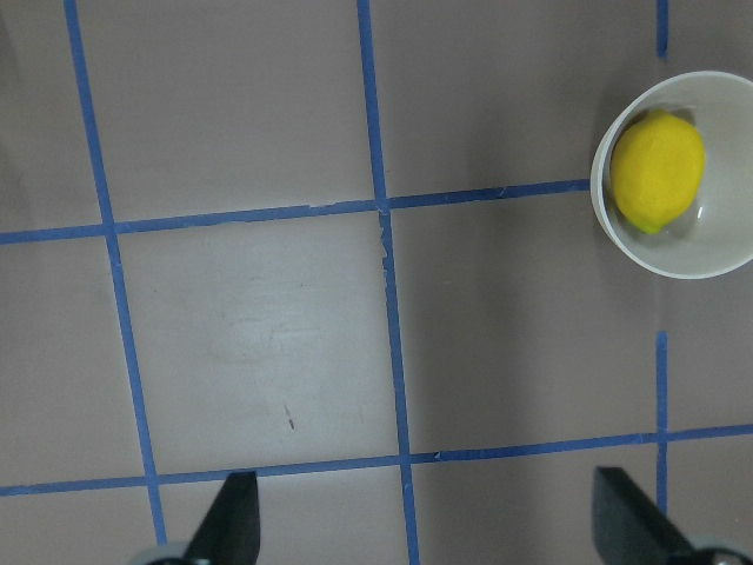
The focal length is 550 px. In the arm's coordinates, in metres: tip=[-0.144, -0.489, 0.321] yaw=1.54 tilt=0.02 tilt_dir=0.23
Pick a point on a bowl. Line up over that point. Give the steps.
Bowl: pixel (659, 265)
Going straight down, the gripper lands at: (394, 301)
Offset right in the picture ≈ 0.204 m
Offset up in the picture ≈ 0.032 m
Picture right, in the arm's axes = (cos(yaw), sin(yaw)) = (cos(1.54), sin(1.54)) = (0.031, 1.000)
Picture up, in the arm's axes = (-sin(yaw), cos(yaw)) = (-1.000, 0.031)
Move = offset right * picture right + offset up * picture up = 0.204 * (0.031, 1.000) + 0.032 * (-1.000, 0.031) = (-0.026, 0.205) m
New position = tip + move = (-0.144, -0.489) + (-0.026, 0.205) = (-0.170, -0.284) m
Distance to move = sqrt((-0.026)^2 + 0.205^2) = 0.207 m
Lined up to begin with (within 0.02 m)? 0.207 >= 0.02, so no
